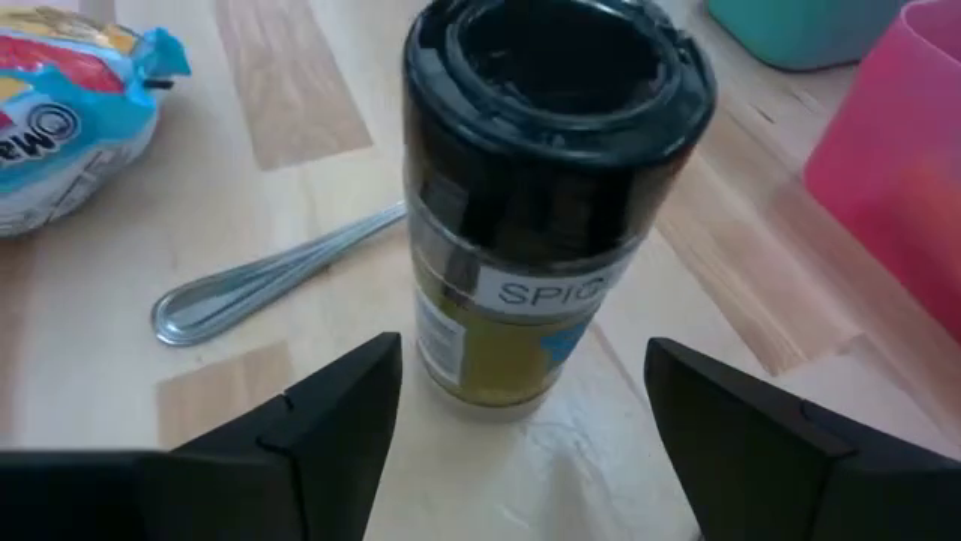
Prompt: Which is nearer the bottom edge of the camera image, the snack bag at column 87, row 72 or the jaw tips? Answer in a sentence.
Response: The jaw tips are nearer the bottom of the camera image than the snack bag at column 87, row 72.

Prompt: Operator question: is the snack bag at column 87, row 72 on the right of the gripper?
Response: no

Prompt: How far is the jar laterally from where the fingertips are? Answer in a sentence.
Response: The arm's lateral step to align the jaws with the jar is 0.1 cm right.

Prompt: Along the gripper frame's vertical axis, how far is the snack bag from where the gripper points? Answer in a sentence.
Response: On the wrist cam picture, the snack bag is away from where the fingers aim, vertically, by 6.1 cm up.

